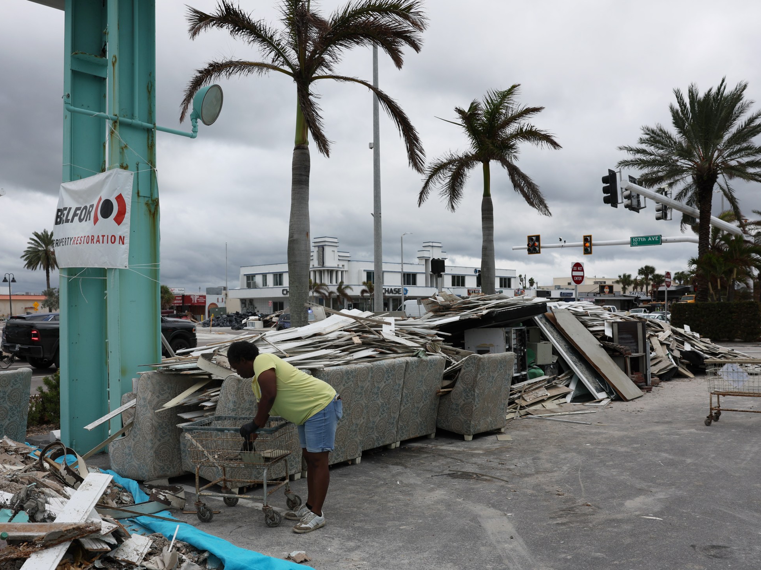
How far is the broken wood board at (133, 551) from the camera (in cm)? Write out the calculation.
Edge pixels: (110, 551), (139, 564)
Physical span ≈ 22.1 cm
Span in the image = sqrt((139 - 110)^2 + (564 - 551)^2) = 32 px
Focal length ≈ 620 px
Depth = focal length * physical span / span in the image = 620 * 22.1 / 32 = 428.2 cm
